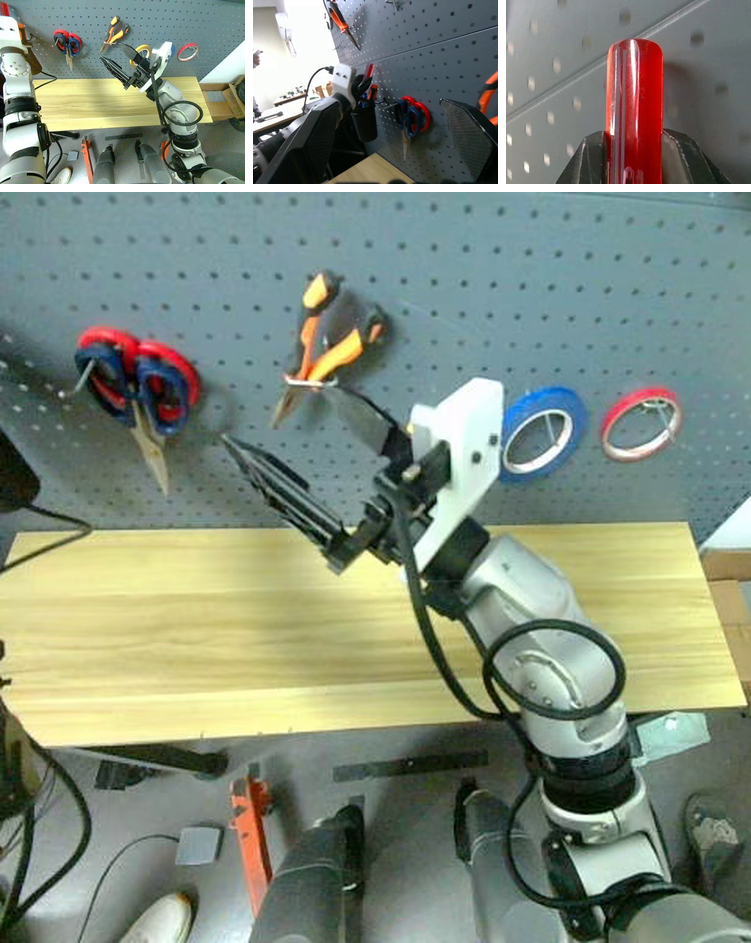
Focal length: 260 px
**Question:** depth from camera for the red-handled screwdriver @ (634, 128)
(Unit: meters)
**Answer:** 0.10 meters

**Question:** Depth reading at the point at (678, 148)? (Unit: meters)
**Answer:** 0.08 meters

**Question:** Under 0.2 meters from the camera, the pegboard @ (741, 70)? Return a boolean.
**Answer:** True

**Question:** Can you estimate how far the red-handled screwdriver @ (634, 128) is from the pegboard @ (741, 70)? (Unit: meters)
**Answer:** 0.06 meters

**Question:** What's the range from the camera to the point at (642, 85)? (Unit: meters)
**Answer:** 0.10 meters

